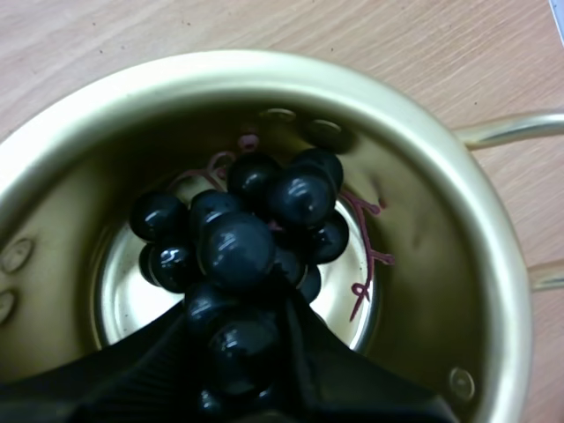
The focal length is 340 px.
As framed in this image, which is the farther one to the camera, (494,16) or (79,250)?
(494,16)

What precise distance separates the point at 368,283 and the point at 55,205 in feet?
0.42

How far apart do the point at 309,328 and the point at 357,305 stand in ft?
0.28

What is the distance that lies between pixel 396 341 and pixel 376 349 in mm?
15

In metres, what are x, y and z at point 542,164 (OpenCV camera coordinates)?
(0.137, -0.027, 0.179)

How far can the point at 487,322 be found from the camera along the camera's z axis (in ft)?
0.34

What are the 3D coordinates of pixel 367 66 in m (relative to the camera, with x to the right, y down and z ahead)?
(0.039, -0.069, 0.158)

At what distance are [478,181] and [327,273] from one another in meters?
0.09

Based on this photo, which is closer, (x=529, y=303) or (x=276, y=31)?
(x=529, y=303)

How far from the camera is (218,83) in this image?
8.1cm

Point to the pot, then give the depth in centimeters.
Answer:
(423, 150), 8.9 centimeters

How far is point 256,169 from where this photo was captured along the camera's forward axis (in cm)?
11.5

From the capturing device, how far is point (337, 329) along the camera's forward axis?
0.17 metres

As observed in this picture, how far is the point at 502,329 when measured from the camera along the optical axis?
10.0cm

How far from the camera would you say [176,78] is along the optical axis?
0.259 ft

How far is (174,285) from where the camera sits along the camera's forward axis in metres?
0.11

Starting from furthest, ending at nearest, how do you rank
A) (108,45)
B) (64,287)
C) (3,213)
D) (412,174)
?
(108,45)
(64,287)
(412,174)
(3,213)

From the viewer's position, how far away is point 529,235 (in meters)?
0.18

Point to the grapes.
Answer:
[256,221]
